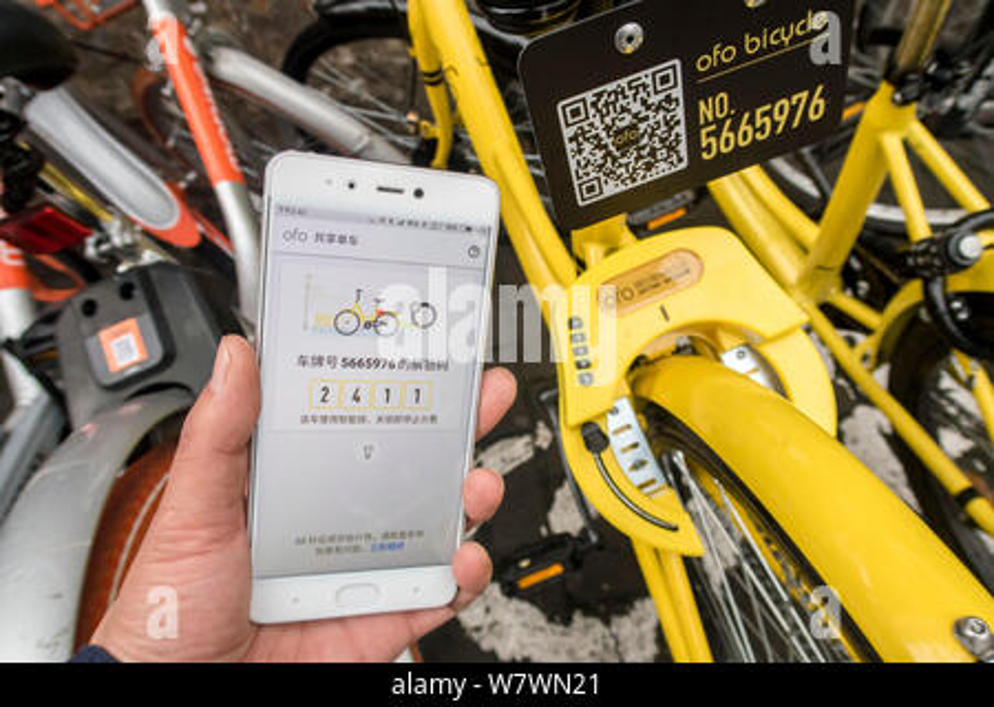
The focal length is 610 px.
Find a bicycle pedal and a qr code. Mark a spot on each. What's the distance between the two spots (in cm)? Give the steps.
Bicycle pedal: pixel (540, 564), depth ≈ 52.4 cm
Qr code: pixel (626, 133), depth ≈ 28.7 cm
Gap in the image plane ≈ 28.5 cm
Depth gap = 52.4 − 28.7 = 23.7 cm
Distance = √(gap in the image plane² + depth gap²) = √(28.5² + 23.7²) = 37.1 cm
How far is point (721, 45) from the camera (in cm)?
27.0
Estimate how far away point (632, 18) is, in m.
0.257
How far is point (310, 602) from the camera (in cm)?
36.6
